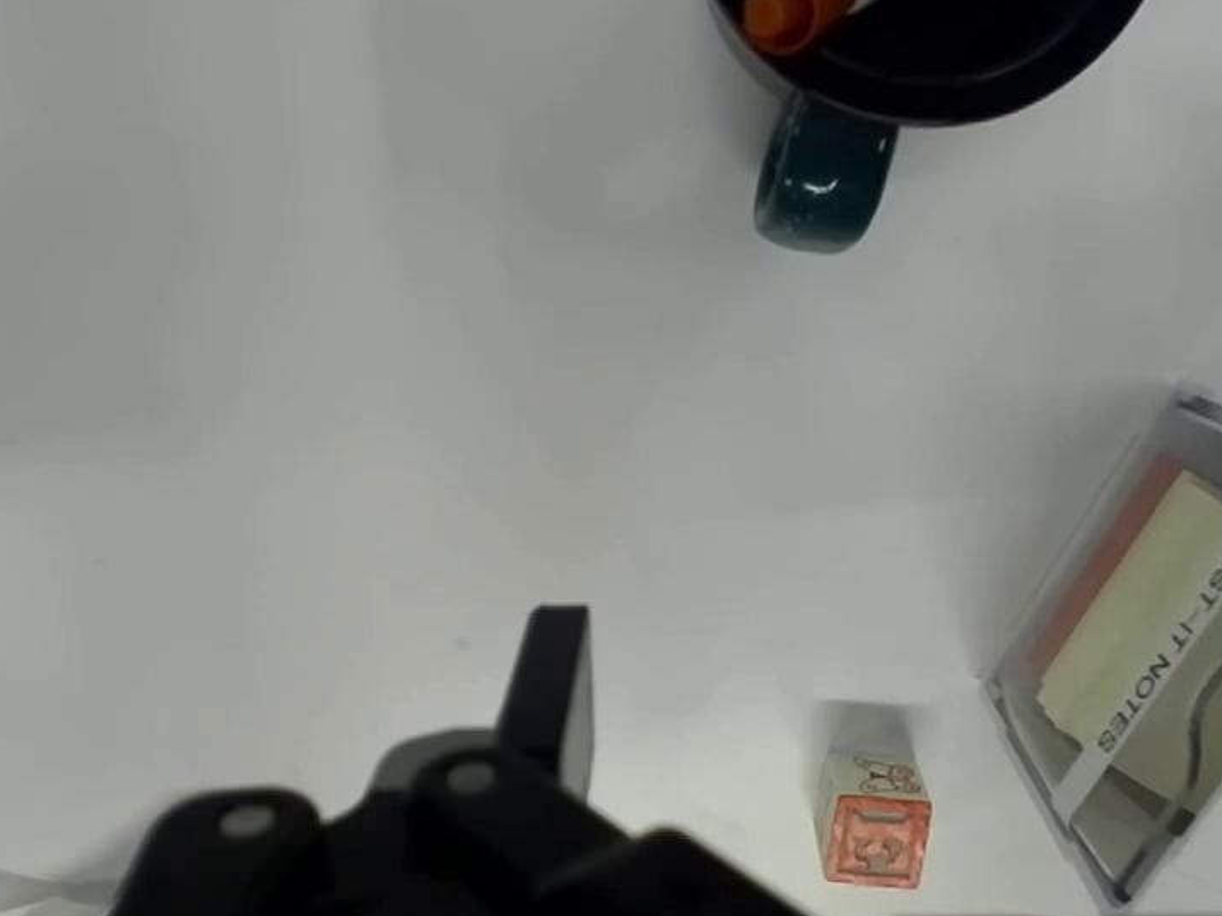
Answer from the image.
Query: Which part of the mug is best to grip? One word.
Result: Handle
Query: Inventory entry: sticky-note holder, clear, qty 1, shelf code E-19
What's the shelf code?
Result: The shelf code is E-19.
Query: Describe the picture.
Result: A black gripper is over a white surface with a dark mug holding something orange, a small toy block, and a clear container of sticky notes.
Query: Report the depth value at the little toy block at pixel 877,839.
Result: 38.5 cm
Query: Edge to edge, how wide is the little toy block at pixel 877,839?
Result: 3.4 cm
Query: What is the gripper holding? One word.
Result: Nothing
